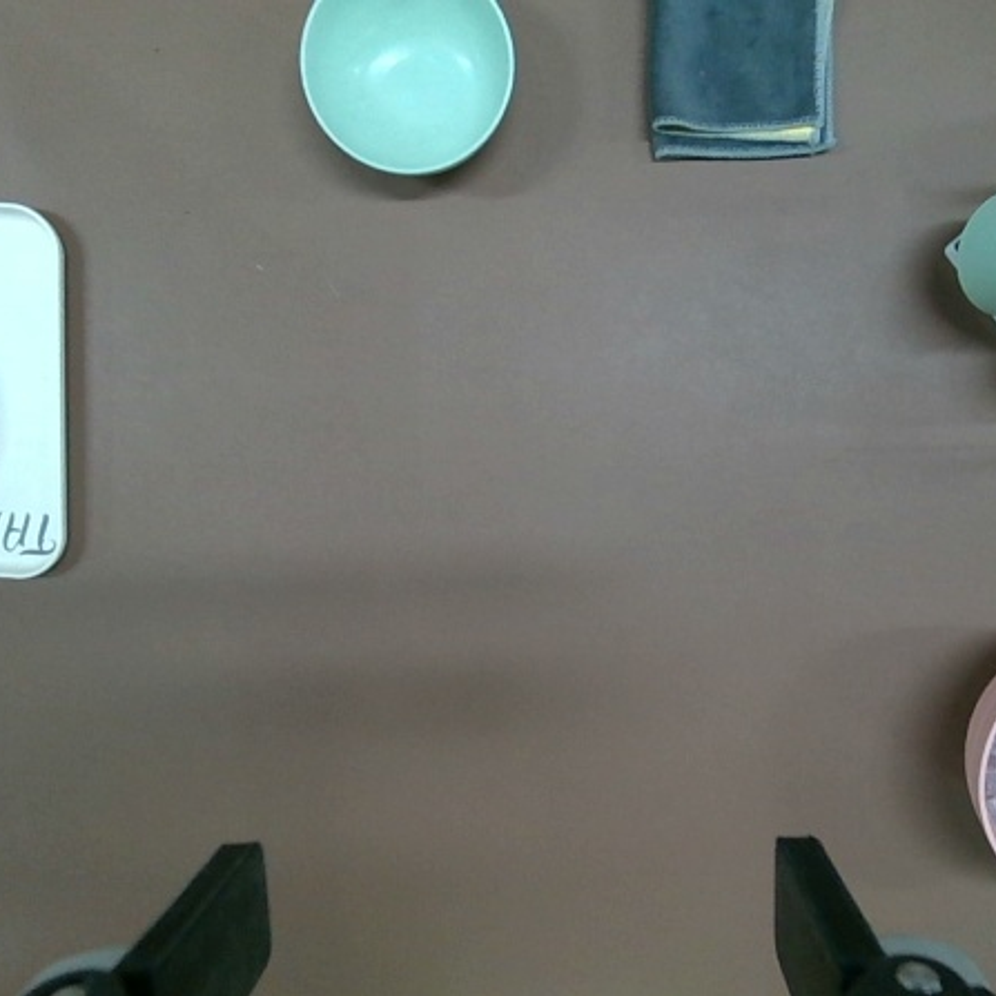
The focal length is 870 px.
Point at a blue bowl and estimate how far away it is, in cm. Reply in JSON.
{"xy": [408, 79], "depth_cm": 58.2}
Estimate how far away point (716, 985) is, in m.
0.667
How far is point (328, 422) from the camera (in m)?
0.619
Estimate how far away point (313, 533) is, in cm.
62.9
